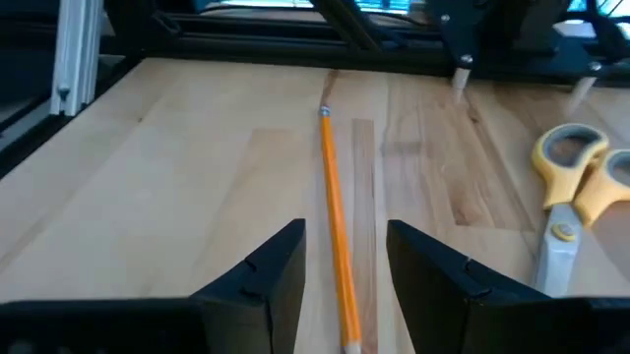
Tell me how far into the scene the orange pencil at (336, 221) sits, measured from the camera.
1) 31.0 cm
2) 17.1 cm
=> 2
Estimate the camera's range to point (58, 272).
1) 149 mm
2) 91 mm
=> 1
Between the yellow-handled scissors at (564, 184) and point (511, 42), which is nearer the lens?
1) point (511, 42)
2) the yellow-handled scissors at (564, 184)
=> 2
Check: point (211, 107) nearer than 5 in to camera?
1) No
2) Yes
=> 1
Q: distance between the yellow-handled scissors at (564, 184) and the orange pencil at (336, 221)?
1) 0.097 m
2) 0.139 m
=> 2
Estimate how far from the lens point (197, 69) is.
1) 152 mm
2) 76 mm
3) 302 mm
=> 3
